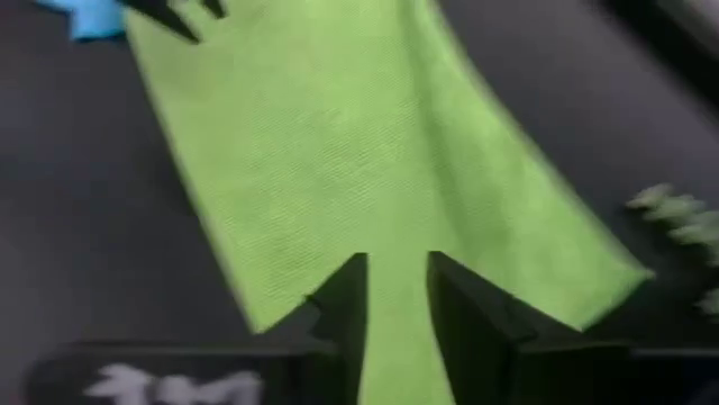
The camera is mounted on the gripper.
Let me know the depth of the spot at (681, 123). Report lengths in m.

Maybe 0.22 m.

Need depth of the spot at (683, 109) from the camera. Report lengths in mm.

Depth: 222 mm.

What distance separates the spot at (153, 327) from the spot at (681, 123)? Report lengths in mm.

Around 325 mm.

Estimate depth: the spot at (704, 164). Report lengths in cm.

I'd say 21 cm.

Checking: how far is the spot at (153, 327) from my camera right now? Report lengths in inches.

About 7 in from the camera.

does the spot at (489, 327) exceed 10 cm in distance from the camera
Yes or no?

No

